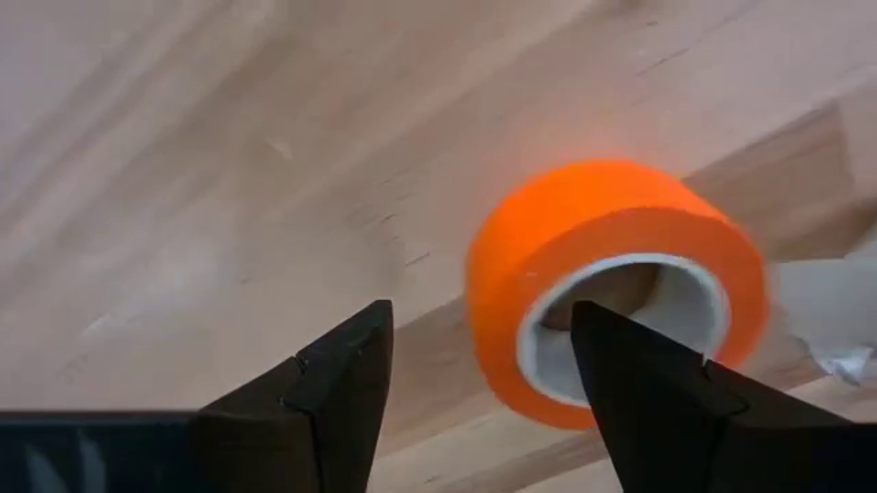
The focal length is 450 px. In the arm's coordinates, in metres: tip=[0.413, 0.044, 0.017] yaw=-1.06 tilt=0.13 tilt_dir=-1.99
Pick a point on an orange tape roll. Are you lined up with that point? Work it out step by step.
Orange tape roll: at (604, 217)
Where the gripper would land: (483, 327)
Gap right in the picture ≈ 0.018 m
Gap up in the picture ≈ 0.035 m
Picture right, in the arm's axes = (cos(yaw), sin(yaw)) = (cos(-1.06), sin(-1.06)) = (0.489, -0.872)
Picture up, in the arm's axes = (-sin(yaw), cos(yaw)) = (0.872, 0.489)
Move = gap right * picture right + gap up * picture up = 0.018 * (0.489, -0.872) + 0.035 * (0.872, 0.489) = (0.039, 0.001) m
Goal = tip + move = (0.413, 0.044) + (0.039, 0.001) = (0.452, 0.045) m
Length of the move = sqrt(0.039^2 + 0.001^2) = 0.039 m
Lined up (within 0.02 m)? 0.039 >= 0.02, so no
